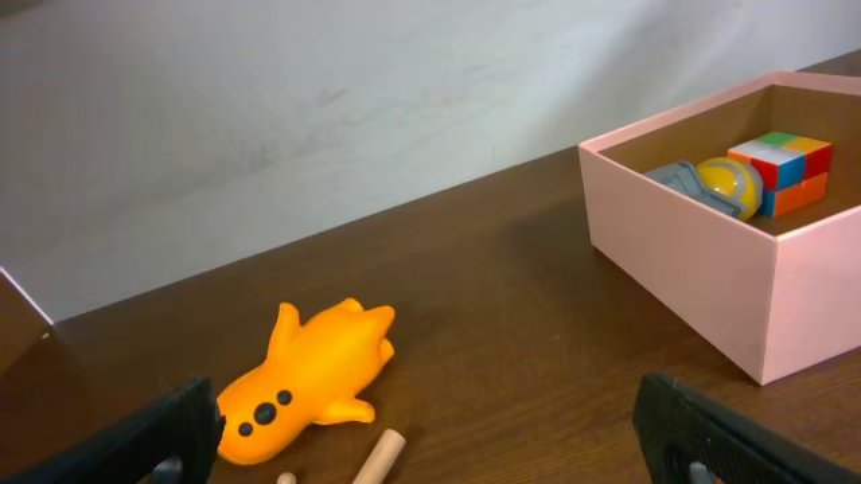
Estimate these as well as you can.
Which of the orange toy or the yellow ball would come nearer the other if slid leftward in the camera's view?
the yellow ball
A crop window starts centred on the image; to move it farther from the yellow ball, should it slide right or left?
left
